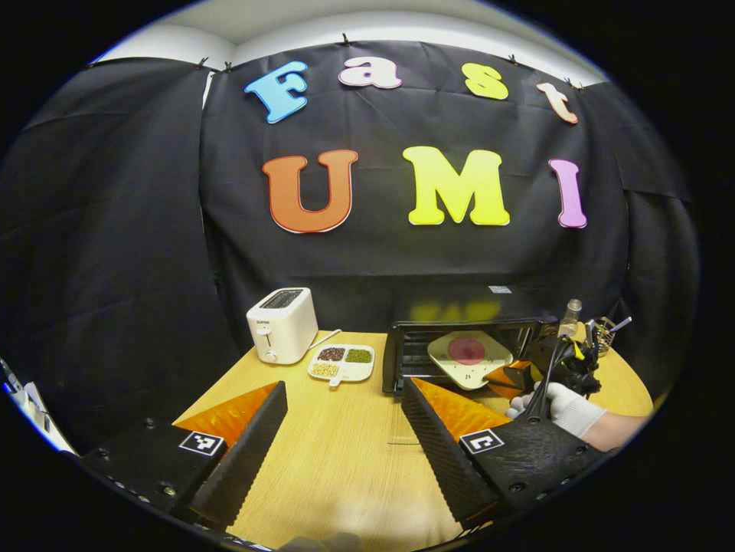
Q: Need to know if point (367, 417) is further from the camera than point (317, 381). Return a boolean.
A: false
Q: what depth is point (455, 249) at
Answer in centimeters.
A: It's 69.9cm away.
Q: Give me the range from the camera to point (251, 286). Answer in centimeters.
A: The depth is 77.6cm.
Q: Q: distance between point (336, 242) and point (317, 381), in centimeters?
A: Close to 44.3cm.
